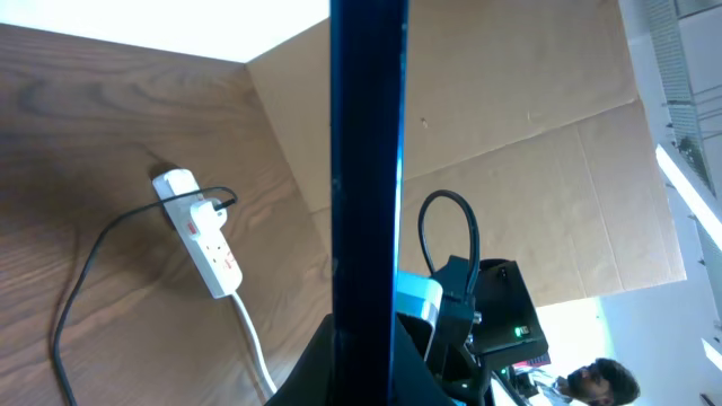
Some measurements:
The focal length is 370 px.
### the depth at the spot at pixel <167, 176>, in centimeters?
52.7

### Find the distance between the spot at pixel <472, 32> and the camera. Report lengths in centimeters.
74.5

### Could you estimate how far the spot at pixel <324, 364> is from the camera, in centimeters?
6.7

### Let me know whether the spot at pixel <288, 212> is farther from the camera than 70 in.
Nope.

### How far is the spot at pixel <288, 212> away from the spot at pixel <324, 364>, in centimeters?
83.4

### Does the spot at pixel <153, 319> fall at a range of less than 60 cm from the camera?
Yep.

